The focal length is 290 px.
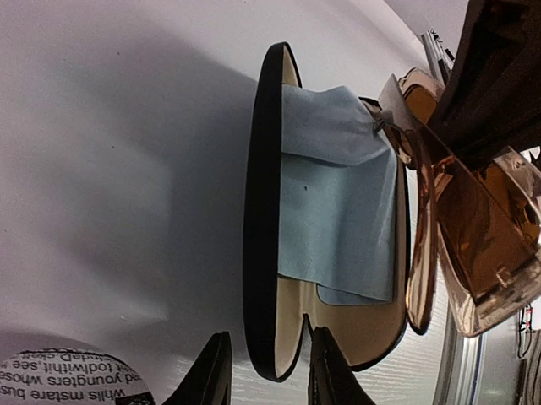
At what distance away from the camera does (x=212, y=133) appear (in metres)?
0.15

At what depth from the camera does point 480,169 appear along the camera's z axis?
84mm

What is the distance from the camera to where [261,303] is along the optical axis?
8.7 cm

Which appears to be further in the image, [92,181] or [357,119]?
[357,119]

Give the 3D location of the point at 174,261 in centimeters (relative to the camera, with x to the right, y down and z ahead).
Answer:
(-3.8, 2.8, 11.9)

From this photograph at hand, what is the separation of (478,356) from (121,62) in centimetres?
45.0

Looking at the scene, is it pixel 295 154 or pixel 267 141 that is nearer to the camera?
pixel 267 141

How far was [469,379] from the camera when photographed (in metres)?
0.23

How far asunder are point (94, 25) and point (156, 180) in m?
0.10

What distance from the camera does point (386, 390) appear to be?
16.8 cm

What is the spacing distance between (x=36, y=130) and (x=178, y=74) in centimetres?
8.1

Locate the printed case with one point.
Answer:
[71,380]

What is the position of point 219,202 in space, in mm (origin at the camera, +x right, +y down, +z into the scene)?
(-21, 2, 139)

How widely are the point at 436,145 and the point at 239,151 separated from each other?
0.10 meters

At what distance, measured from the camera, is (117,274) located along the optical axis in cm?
10.4

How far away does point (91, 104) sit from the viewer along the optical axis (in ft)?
0.38

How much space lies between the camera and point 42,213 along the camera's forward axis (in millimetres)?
93

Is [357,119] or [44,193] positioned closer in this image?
[44,193]

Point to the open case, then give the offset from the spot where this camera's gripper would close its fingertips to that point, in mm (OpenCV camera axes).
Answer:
(262, 212), offset (0, -48, 4)
